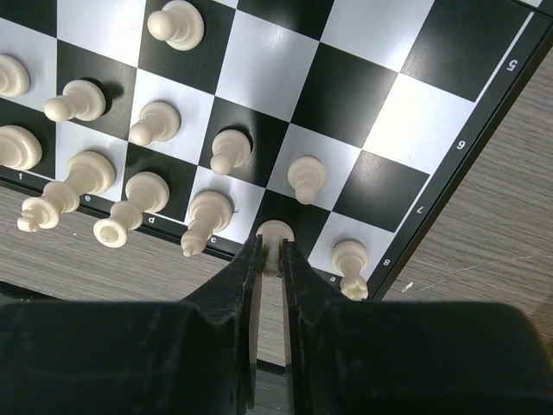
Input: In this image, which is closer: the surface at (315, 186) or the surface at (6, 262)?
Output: surface at (315, 186)
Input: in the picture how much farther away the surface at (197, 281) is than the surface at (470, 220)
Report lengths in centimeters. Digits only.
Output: 3.5
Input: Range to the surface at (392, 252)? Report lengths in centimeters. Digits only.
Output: 16.2
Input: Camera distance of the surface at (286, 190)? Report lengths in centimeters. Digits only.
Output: 15.0
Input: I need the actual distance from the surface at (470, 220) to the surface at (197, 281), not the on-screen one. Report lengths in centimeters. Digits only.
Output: 15.4
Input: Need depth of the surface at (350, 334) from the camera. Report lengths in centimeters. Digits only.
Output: 3.3
